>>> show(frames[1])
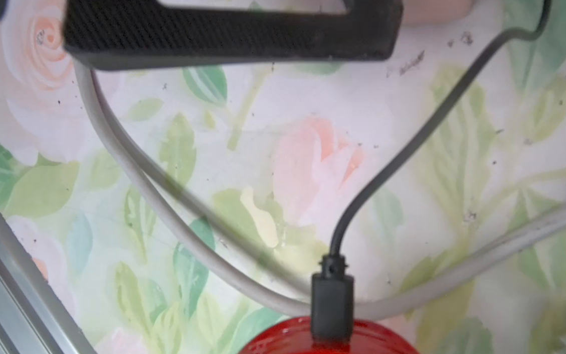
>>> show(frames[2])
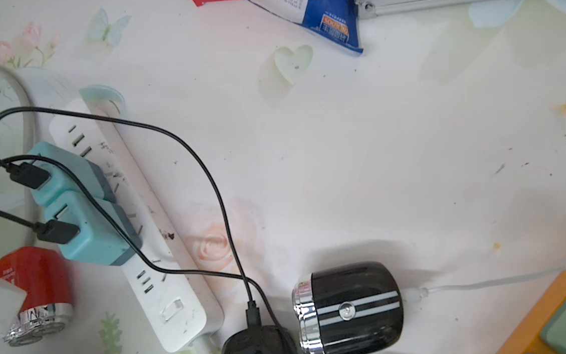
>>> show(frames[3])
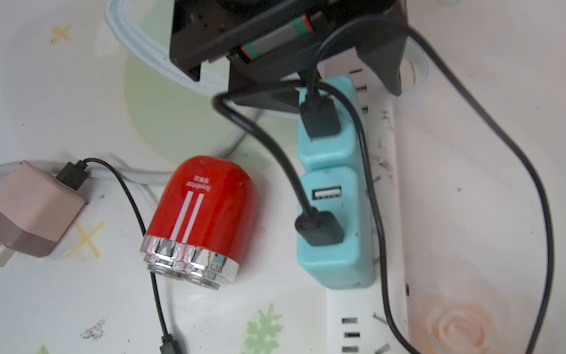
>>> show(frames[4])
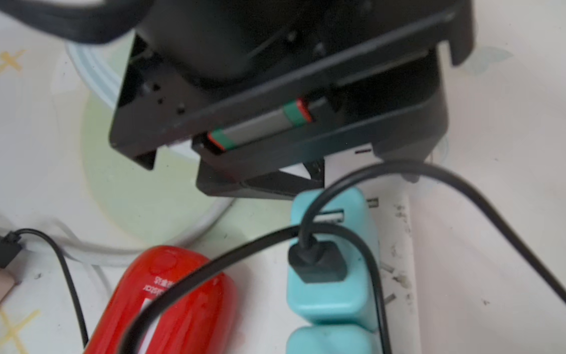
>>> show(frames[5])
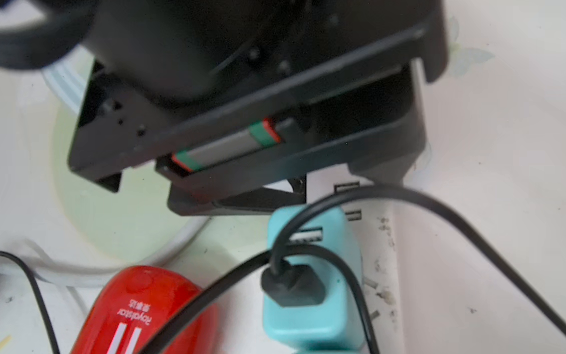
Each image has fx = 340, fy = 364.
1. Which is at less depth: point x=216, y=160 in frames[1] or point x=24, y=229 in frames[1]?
point x=216, y=160 in frames[1]
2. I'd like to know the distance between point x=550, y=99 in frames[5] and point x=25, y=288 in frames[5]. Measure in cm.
~31.2 centimeters
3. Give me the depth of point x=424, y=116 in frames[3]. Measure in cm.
~22.1 centimeters
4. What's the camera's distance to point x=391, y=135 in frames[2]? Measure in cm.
~25.8 centimeters
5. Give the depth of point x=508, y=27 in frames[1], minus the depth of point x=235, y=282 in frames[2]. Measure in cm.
-13.7 centimeters
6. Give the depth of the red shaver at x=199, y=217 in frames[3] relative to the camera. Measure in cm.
~19.3 centimeters
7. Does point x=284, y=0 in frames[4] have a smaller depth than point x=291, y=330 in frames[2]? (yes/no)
yes
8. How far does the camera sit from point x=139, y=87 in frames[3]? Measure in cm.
~29.5 centimeters
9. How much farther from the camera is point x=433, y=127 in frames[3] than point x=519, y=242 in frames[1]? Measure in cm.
10.1 centimeters
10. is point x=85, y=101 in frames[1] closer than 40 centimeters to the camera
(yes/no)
yes
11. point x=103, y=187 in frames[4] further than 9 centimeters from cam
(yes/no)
yes
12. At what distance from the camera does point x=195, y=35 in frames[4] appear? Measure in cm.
~8.2 centimeters
